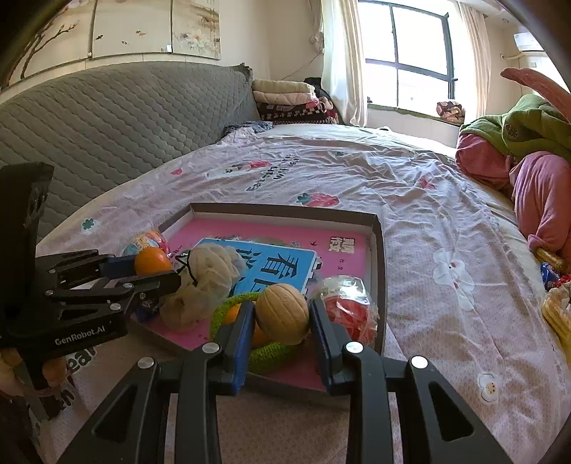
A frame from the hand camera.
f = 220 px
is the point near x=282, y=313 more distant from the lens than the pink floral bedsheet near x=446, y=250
no
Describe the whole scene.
A dark-rimmed box with a pink and blue interior sits on a bed with a floral sheet, holding several items, including a round tan object and something red in clear wrapping. Black gripper parts reach in from the left and the bottom of the view. Behind the bed are a grey quilted headboard, folded fabrics and a bright window with pale curtains.
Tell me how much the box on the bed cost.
I can't tell what the box cost from a photo.
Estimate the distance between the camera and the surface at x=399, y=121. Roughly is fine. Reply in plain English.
From the lens, the surface at x=399, y=121 is about 205 centimeters away.
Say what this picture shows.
It shows a box of assorted small items on a floral-sheeted bed in a bright bedroom, with black gripper parts in the foreground.
